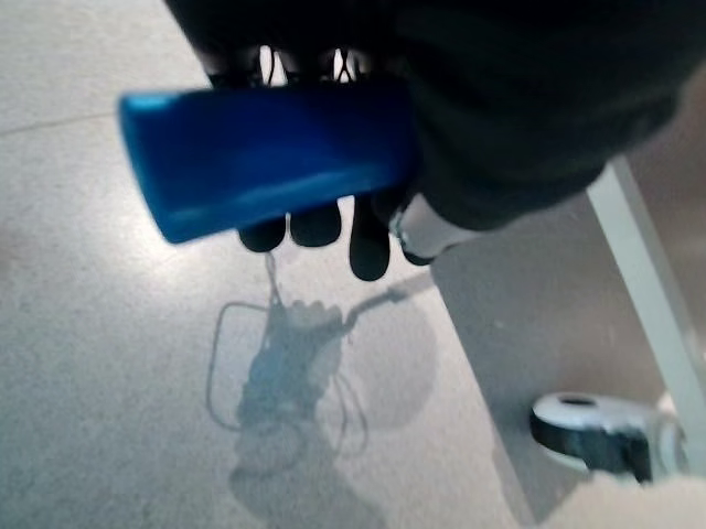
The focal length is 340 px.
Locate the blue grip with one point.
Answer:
[265, 160]

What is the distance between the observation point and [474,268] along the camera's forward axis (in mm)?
456

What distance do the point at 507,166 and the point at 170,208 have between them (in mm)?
83

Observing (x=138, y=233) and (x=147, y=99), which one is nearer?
(x=147, y=99)

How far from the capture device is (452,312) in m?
0.43

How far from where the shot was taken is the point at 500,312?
455 mm

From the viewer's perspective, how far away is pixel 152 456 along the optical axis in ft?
1.02

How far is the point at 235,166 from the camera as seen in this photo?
9.4 cm

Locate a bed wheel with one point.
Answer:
[589,431]

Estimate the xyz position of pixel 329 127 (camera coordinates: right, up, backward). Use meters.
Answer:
(-0.009, 0.048, -0.105)

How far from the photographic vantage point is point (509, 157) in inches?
2.88

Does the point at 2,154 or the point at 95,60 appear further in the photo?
the point at 95,60

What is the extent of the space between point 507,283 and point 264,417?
0.35 meters

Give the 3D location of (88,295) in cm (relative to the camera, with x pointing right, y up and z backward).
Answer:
(-24.7, -1.1, -31.6)

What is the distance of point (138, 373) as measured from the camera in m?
0.32

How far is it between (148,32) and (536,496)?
0.70 m

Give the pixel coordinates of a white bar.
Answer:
(652, 293)

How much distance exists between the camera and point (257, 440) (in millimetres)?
339
